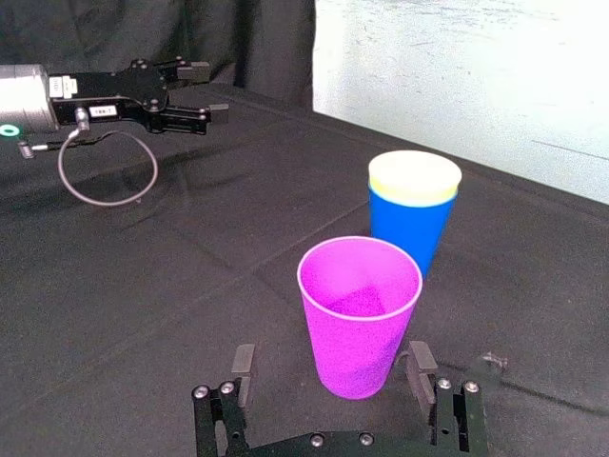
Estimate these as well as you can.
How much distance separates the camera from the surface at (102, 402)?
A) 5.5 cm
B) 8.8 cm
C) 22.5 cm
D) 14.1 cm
C) 22.5 cm
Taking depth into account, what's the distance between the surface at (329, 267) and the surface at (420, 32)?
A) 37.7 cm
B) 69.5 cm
B) 69.5 cm
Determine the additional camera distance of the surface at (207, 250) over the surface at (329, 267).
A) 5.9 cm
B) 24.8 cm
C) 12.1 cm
C) 12.1 cm
